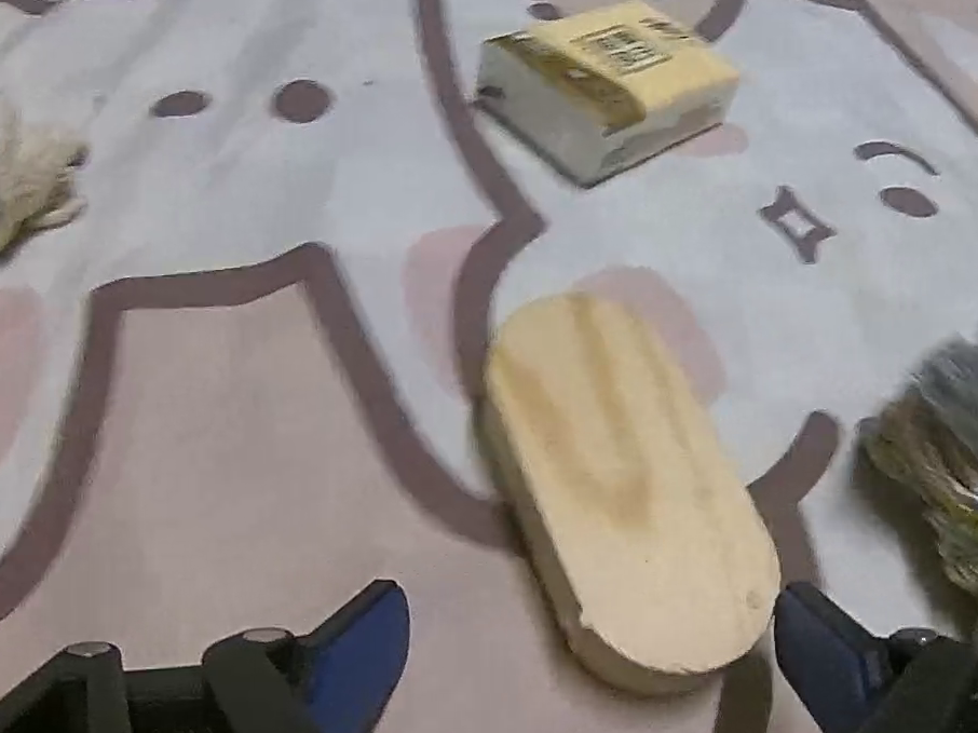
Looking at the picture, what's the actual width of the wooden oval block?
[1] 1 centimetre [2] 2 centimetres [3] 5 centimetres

[3]

